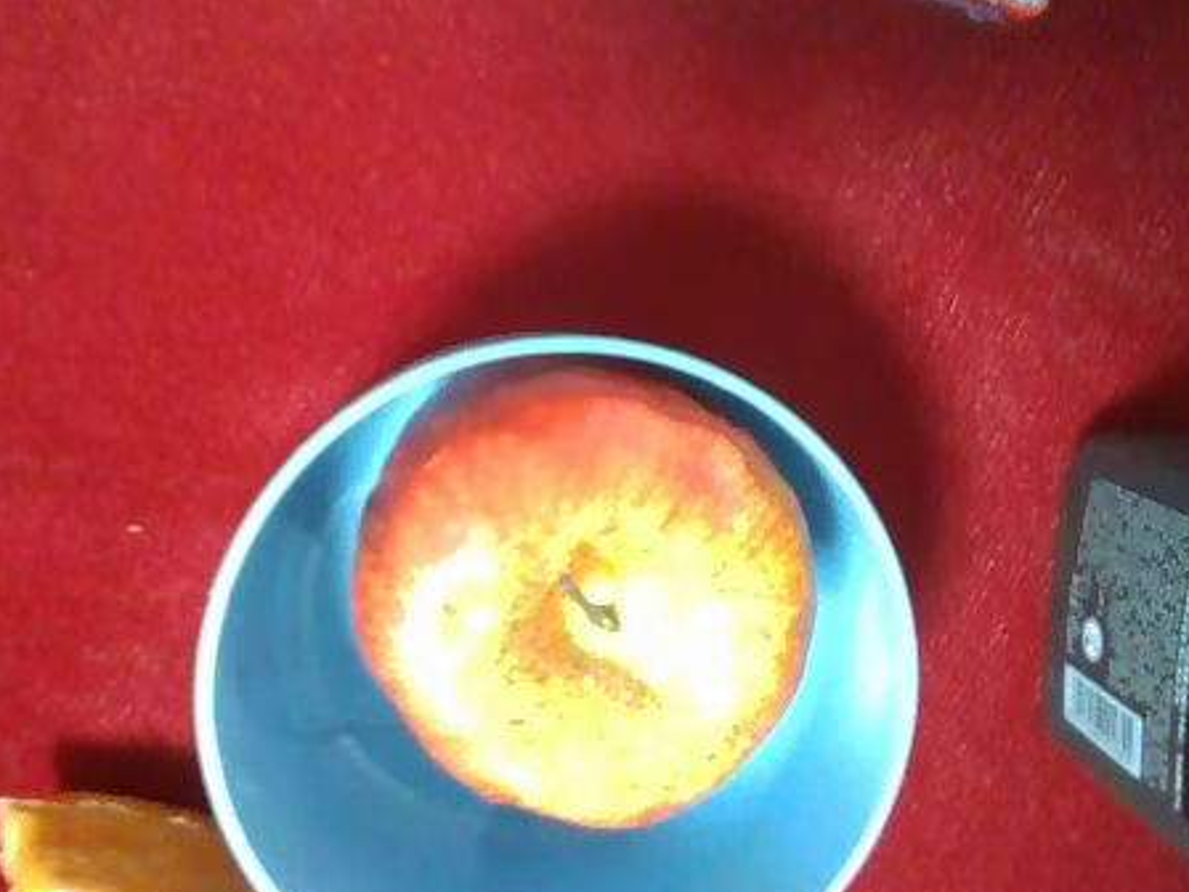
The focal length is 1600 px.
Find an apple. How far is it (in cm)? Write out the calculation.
Position in the image: (585, 561)
Opposite edges: (359, 533), (805, 652)
Apparent size = sqrt((805 - 359)^2 + (652 - 533)^2) = 462 px
Real size ≈ 7.0 cm
Depth = focal length * real size / apparent size = 1600 * 7.0 / 462 = 24.2 cm
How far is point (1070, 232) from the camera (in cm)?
30.3
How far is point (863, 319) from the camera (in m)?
0.302
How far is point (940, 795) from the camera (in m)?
0.322
